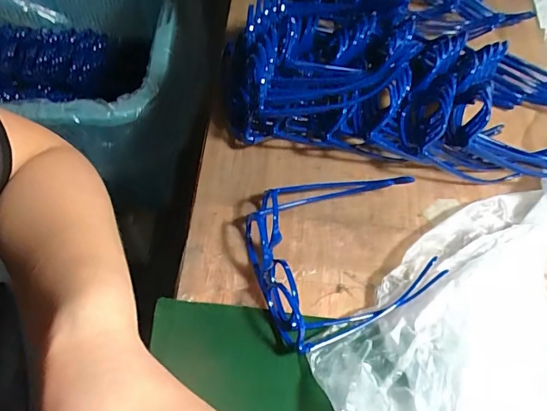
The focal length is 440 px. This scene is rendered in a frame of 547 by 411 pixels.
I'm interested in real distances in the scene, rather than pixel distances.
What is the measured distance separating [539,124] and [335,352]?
1.097ft

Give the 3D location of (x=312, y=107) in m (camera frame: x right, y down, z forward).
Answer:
(0.034, -0.085, 0.382)

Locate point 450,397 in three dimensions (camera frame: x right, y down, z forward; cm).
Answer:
(12.2, 13.1, 30.4)

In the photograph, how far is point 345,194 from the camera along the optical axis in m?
0.411

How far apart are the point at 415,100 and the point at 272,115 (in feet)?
0.445

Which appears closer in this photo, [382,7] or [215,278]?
[215,278]

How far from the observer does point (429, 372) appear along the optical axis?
31.3cm

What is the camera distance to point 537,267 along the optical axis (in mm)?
367

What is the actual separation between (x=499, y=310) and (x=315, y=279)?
0.471ft

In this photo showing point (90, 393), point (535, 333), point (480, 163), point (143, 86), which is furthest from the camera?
point (143, 86)

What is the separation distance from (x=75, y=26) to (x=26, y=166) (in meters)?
0.818

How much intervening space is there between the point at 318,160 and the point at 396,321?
0.170 m

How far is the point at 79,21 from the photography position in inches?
36.77

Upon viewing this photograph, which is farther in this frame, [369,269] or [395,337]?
[369,269]

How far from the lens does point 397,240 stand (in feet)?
1.298

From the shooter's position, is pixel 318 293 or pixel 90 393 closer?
pixel 90 393

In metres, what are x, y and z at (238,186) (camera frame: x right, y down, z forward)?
(-0.033, -0.017, 0.416)

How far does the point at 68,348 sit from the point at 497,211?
0.371m

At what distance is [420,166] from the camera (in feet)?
1.415

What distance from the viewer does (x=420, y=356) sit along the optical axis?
1.067 feet

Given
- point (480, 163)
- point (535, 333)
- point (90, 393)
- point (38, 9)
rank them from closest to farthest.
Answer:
point (90, 393) < point (535, 333) < point (480, 163) < point (38, 9)

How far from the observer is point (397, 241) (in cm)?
39.5

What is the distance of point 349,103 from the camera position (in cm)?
38.0
